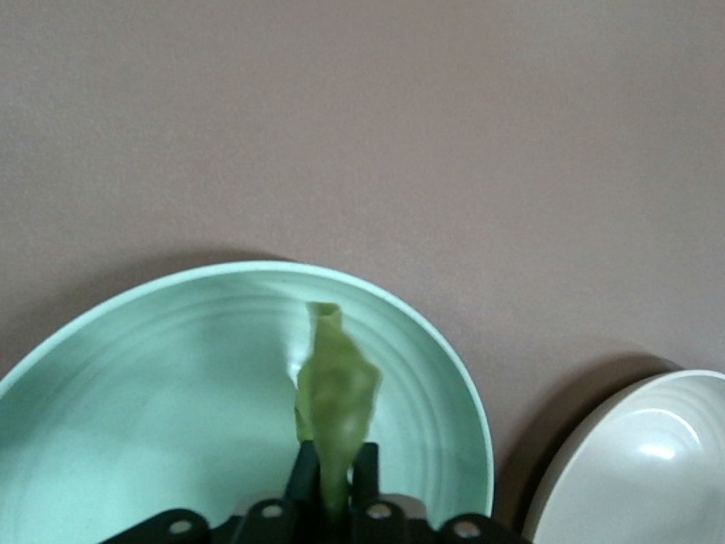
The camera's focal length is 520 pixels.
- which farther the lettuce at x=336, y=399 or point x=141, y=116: point x=141, y=116
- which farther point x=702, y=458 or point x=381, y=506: point x=702, y=458
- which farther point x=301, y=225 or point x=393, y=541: point x=301, y=225
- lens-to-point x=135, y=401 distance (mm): 176
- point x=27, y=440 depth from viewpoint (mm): 159
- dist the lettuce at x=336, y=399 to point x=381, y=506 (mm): 27
